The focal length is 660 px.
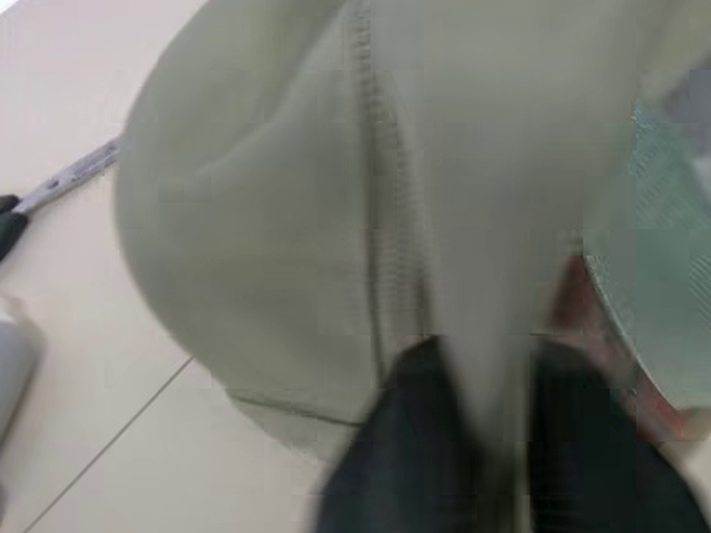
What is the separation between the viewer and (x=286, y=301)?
0.118 meters

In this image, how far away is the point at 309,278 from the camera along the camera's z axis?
11.2cm

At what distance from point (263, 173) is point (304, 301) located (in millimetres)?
25

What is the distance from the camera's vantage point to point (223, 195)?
11.0cm

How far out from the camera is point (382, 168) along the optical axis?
0.293ft

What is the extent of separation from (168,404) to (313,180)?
192 mm

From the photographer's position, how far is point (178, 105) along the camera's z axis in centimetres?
12.5

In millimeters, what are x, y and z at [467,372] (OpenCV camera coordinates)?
(13, 12, 75)

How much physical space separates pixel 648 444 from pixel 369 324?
5.4 centimetres

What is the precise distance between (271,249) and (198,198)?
0.015 meters

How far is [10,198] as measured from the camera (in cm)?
37.0

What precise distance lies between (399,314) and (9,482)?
231 mm

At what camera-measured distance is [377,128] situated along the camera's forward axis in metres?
0.086

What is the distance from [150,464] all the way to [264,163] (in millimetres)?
184

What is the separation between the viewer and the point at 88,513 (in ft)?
0.809

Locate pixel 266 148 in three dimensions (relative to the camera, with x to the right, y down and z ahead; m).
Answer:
(-0.013, -0.018, 0.102)

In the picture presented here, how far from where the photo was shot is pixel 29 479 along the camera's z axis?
265 millimetres

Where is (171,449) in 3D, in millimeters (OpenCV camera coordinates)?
(-69, 69, 251)
